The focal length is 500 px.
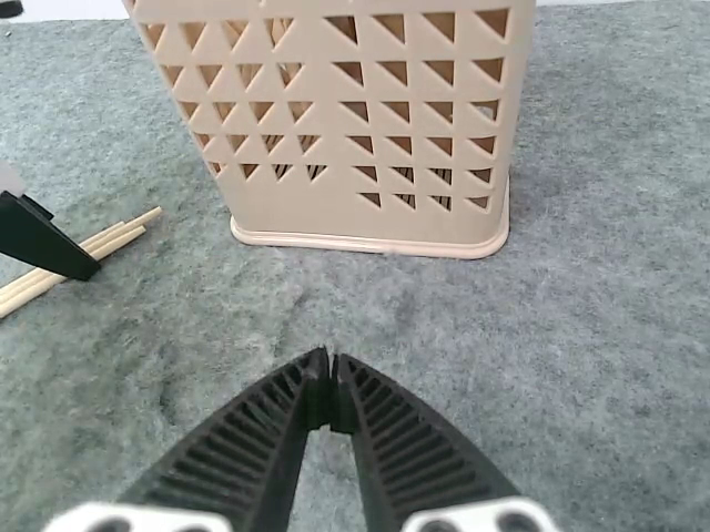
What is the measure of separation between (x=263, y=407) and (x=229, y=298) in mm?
136

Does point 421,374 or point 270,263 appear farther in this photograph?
point 270,263

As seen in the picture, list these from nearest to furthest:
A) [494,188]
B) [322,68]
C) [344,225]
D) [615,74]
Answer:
[322,68] < [494,188] < [344,225] < [615,74]

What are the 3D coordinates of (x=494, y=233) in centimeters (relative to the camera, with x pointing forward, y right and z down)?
(23.1, 5.9, -1.5)

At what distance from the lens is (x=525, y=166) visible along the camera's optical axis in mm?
269

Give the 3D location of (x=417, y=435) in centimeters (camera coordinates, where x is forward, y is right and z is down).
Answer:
(9.9, 1.0, 3.3)

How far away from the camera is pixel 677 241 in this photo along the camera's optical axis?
0.227 metres

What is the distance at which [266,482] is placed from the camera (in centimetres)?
8.6

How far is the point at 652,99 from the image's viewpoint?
29.2cm

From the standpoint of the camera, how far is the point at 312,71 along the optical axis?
0.579 feet

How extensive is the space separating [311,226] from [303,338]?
57 millimetres

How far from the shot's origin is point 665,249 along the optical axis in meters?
0.225

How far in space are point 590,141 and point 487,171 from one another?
4.47 inches

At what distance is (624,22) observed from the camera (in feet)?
1.140

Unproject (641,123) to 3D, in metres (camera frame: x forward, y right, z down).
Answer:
(0.279, 0.153, -0.080)

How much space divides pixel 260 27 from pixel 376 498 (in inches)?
5.89

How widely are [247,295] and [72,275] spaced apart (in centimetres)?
8.6

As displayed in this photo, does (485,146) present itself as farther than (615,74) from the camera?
No

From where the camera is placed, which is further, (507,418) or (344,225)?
(344,225)

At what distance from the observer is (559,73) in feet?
1.044

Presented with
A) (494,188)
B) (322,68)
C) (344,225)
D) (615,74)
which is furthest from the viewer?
(615,74)

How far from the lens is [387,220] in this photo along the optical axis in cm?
22.9

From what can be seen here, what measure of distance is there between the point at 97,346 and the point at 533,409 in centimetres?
19.0
